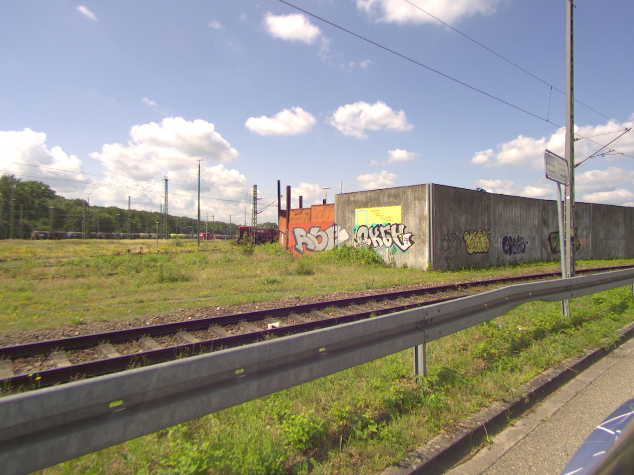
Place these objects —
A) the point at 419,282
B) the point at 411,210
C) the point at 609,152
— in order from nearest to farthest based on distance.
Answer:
the point at 419,282
the point at 411,210
the point at 609,152

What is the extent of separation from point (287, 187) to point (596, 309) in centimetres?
2109

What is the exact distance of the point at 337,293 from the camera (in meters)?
11.2

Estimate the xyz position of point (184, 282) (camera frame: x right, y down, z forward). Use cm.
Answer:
(-434, 140, 1262)

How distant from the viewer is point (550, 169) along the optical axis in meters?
6.15

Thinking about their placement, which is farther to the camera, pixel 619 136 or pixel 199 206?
pixel 199 206

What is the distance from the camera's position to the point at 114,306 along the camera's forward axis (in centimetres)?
883

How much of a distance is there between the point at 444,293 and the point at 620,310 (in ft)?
17.3

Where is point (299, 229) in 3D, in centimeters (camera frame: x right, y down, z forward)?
(-117, -49, 2566)

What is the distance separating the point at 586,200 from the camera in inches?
1131

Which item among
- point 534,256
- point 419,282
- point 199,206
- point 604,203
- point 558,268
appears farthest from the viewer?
point 199,206

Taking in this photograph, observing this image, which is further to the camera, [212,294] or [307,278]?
[307,278]

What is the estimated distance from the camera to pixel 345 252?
72.2ft

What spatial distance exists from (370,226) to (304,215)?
18.4ft

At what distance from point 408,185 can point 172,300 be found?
43.2 ft

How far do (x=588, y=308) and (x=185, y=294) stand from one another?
9.12 meters

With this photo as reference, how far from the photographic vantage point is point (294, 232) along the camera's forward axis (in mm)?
26011

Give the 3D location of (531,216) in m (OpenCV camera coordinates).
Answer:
(13.23, -1.25, 25.19)

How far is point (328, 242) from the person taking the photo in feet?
77.0

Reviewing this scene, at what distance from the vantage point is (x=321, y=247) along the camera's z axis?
78.8 feet

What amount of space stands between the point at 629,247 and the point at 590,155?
13.4m

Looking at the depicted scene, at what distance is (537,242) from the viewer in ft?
84.1
